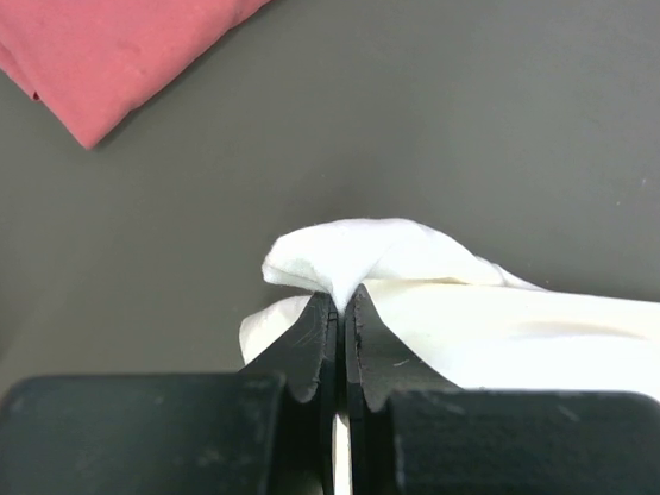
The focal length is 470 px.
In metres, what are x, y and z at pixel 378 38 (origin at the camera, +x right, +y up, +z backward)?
(0.032, 0.137, -0.299)

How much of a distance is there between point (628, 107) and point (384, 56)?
166 millimetres

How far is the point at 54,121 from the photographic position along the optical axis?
276 millimetres

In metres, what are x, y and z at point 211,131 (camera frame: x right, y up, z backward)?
(-0.072, 0.070, -0.280)

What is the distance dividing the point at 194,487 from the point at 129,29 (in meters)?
0.29

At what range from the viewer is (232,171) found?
276 millimetres

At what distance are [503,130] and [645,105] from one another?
0.337 ft

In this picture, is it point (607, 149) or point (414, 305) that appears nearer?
point (414, 305)

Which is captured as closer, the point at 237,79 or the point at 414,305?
the point at 414,305

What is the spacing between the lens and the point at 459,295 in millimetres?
256

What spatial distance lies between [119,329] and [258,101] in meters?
0.15

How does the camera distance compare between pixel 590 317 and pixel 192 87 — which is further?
pixel 192 87

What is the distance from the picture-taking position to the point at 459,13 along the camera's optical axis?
306mm

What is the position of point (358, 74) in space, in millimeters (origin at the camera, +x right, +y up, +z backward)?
(18, 111, -293)

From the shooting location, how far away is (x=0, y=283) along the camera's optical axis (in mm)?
257

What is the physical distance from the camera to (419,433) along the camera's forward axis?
32 mm

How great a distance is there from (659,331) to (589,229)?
70 mm

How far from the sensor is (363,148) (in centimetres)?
28.4

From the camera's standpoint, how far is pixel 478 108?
0.963 feet

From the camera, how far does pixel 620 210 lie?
28.6 cm

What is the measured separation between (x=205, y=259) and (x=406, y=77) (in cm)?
16.9
